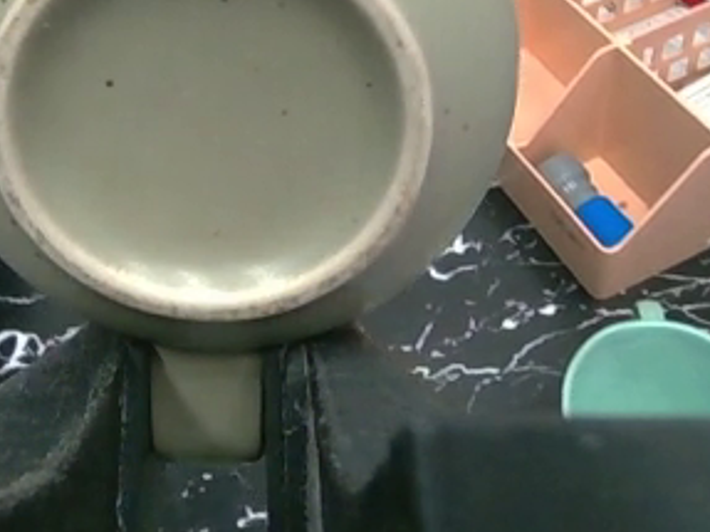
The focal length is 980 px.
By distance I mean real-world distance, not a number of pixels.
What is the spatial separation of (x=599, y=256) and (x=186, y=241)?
426mm

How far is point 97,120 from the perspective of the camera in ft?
0.280

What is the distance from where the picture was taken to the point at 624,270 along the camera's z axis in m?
0.509

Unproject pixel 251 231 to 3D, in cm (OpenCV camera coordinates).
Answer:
(-1.0, -0.3, 9.2)

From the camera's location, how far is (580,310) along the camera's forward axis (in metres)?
0.522

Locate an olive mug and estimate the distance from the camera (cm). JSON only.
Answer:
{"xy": [216, 33], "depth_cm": 8.3}

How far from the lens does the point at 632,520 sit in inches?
1.34

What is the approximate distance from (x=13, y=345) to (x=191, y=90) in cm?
48.9

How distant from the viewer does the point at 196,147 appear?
88 mm

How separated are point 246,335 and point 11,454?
0.032m

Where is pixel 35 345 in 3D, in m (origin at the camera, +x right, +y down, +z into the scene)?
(-0.178, 0.044, 0.536)

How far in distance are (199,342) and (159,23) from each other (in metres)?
0.035

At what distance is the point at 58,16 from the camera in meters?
0.079

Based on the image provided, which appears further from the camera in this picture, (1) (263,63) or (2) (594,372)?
(2) (594,372)

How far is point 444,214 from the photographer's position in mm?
100

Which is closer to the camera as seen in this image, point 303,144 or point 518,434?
point 518,434

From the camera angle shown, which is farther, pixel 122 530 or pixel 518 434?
pixel 122 530

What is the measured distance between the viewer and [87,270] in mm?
89
